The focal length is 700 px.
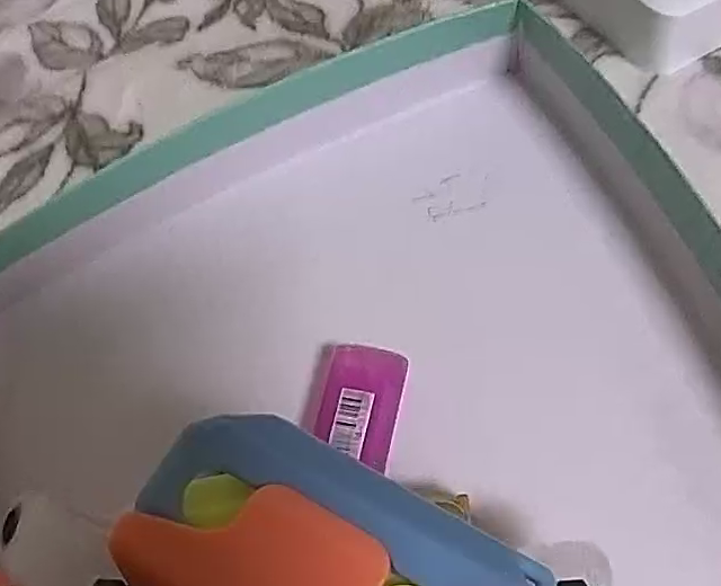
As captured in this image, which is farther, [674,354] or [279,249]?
[279,249]

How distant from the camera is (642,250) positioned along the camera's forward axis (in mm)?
183

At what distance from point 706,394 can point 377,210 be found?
105 millimetres

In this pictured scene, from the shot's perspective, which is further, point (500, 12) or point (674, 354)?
point (500, 12)

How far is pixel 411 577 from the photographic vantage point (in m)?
0.10

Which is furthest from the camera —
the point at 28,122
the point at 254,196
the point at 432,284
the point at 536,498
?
the point at 28,122

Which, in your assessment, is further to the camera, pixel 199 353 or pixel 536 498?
pixel 199 353

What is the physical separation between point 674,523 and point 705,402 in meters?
0.03

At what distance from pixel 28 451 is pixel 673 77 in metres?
0.24

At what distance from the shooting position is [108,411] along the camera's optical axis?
0.19 meters

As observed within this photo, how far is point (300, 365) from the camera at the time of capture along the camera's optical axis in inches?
7.27

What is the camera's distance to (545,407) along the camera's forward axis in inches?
6.64

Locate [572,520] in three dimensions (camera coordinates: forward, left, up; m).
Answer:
(0.155, -0.052, -0.053)

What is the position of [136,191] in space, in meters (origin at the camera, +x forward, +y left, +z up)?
(0.202, 0.067, 0.032)

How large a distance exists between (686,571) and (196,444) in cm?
11.9

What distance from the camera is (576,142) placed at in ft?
0.66

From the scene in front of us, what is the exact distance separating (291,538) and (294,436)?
0.061 feet

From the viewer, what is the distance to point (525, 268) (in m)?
0.19

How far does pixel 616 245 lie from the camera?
18.5 cm

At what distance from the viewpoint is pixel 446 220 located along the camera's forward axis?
0.20 m

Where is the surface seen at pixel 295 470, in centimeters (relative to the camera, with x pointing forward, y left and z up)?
(11.1, 1.1, -2.9)

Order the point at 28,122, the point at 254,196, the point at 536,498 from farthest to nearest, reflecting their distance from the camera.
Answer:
the point at 28,122, the point at 254,196, the point at 536,498

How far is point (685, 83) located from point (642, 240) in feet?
0.23
